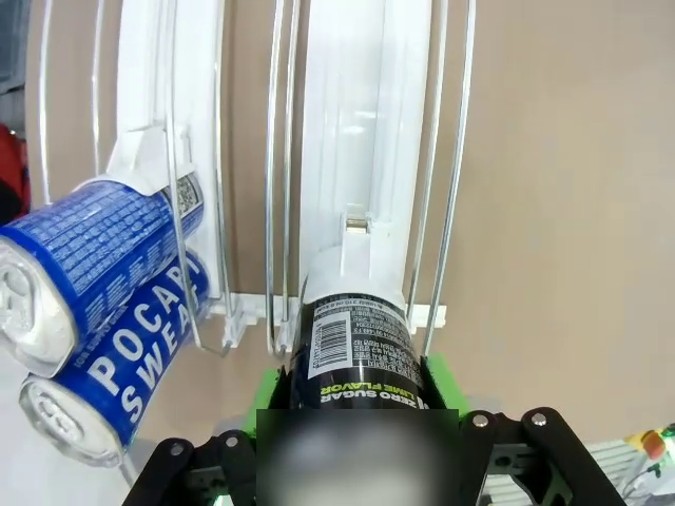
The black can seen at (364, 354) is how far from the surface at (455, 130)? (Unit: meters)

~0.146 m

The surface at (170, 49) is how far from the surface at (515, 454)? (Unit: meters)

~0.248 m

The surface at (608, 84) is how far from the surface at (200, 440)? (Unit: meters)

~0.432 m

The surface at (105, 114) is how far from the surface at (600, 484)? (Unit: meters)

~0.293 m

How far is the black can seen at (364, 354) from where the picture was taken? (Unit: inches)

~4.8 in

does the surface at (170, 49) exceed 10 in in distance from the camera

no

